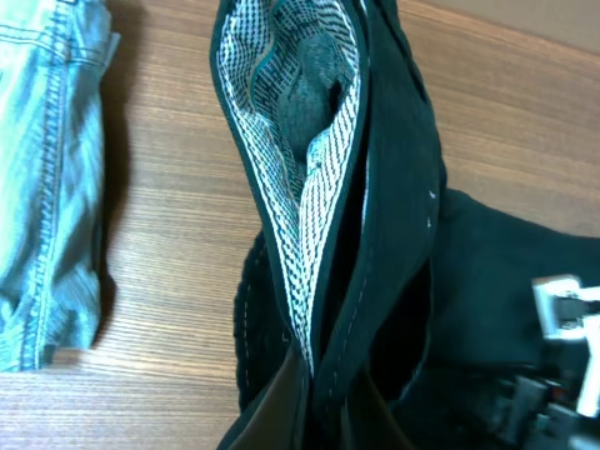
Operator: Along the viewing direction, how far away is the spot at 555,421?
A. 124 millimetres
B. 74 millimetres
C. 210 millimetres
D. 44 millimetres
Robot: C. 210 millimetres
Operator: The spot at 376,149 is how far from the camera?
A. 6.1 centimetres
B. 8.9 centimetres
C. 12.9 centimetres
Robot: B. 8.9 centimetres
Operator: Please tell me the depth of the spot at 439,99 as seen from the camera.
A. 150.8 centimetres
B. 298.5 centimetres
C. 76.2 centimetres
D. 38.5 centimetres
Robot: D. 38.5 centimetres
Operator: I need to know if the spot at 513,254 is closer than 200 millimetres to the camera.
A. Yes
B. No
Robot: B. No
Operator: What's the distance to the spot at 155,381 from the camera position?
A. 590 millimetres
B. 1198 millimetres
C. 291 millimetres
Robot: C. 291 millimetres
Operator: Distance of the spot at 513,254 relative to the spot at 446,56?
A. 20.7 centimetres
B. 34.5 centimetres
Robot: A. 20.7 centimetres
